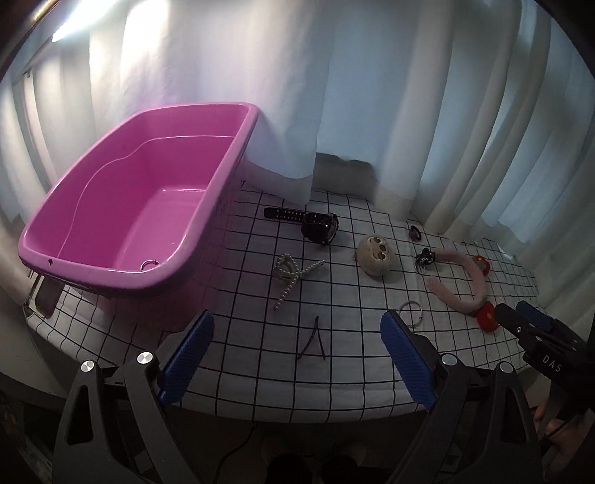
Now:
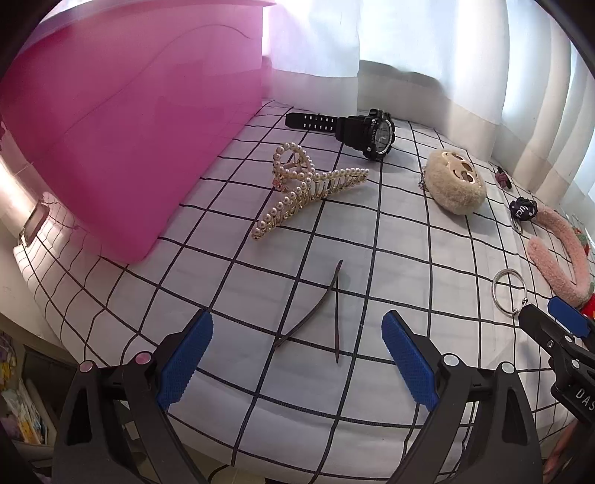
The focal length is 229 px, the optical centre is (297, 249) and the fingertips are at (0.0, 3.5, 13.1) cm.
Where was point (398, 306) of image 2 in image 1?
[347, 332]
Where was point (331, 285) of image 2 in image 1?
[314, 327]
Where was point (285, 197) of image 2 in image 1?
[287, 288]
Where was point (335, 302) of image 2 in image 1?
[318, 334]
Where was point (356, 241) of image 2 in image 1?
[321, 302]
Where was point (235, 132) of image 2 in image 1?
[229, 223]
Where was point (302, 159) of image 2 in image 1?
[291, 264]
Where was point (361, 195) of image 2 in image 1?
[320, 273]
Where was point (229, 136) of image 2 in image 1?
[226, 228]
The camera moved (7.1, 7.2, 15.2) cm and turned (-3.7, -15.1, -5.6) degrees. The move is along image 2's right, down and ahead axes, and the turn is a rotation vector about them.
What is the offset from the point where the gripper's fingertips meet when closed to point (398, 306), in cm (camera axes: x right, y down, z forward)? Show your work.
In image 1: (347, 332)
Lens distortion: too large to triangulate
Estimated depth ≈ 13.6 cm
Right of the camera ≈ 6.6 cm
Down from the camera ≈ 3.8 cm
From the fingertips = (right, down, depth) − fingertips = (6.6, 3.8, 13.6) − (0.0, 3.5, 13.1) = (6.6, 0.3, 0.5) cm
Would the fingertips close on that exact spot? no
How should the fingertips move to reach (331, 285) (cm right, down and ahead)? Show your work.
In image 1: (314, 327)
Lens distortion: small
Corrected for the turn = (314, 327) rotated by (3.7, 15.1, 5.6) degrees = (369, 319)
Parallax in x = 369 − 331 = 38 px
Pixels from centre = 369 − 297 = 72 px
Depth = (focal length × move right − pixels from centre × move ahead) / parallax = (229 × 7.1 − 72 × 15.2) / 38 = (1625.9 − 1094.4) / 38 = 531.5 / 38 = 14.0 cm
Right of the camera = (x − centre x) × depth / focal length = (331 − 297) × 14.0 / 229 = 2.1 cm
Down from the camera = (y − centre y) × depth / focal length = (285 − 249) × 14.0 / 229 = 2.2 cm
From the fingertips = (right, down, depth) − fingertips = (2.1, 2.2, 14.0) − (0.0, 3.5, 13.1) = (2.1, -1.3, 0.9) cm
Would the fingertips close on that exact spot? maybe
